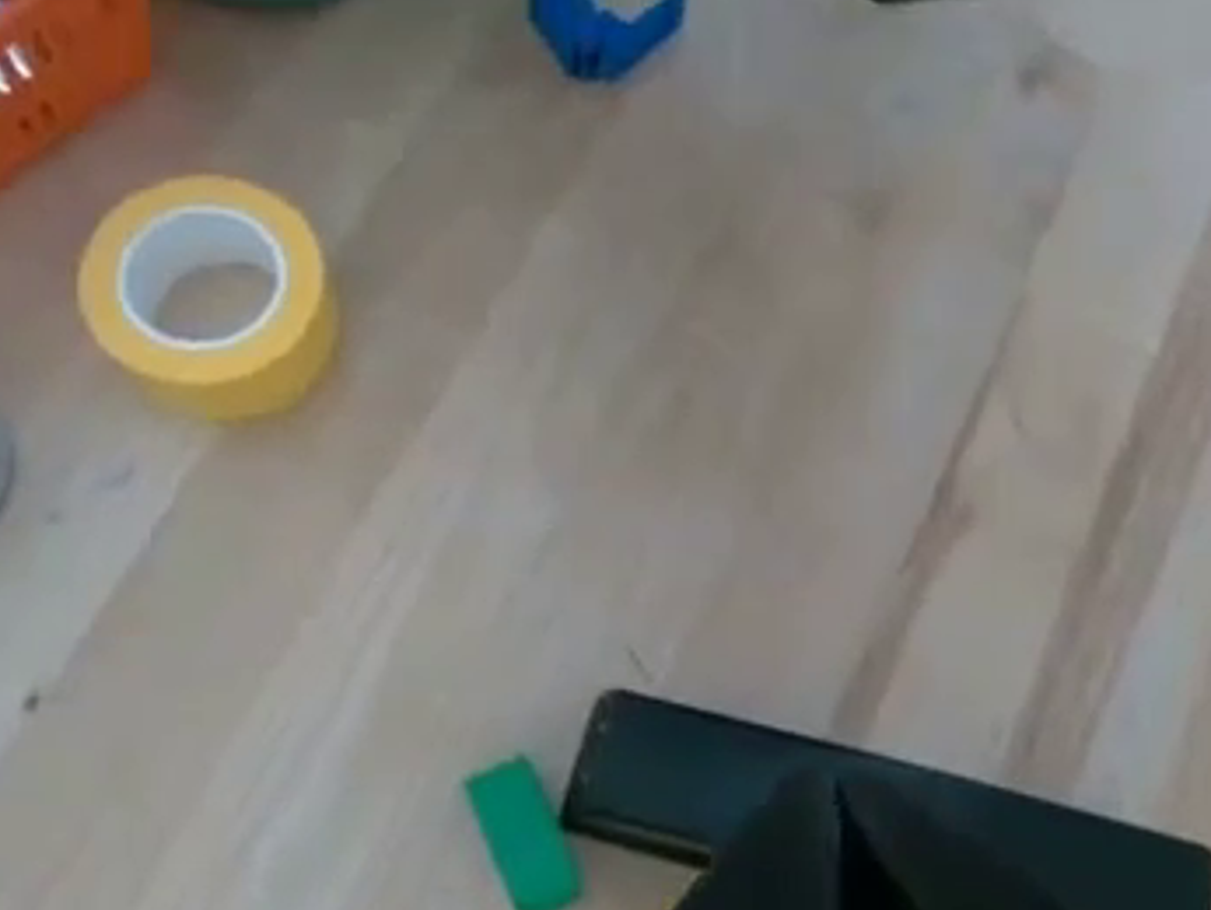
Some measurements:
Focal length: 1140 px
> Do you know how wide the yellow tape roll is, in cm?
about 6.0 cm
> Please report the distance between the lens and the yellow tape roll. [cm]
about 30.5 cm
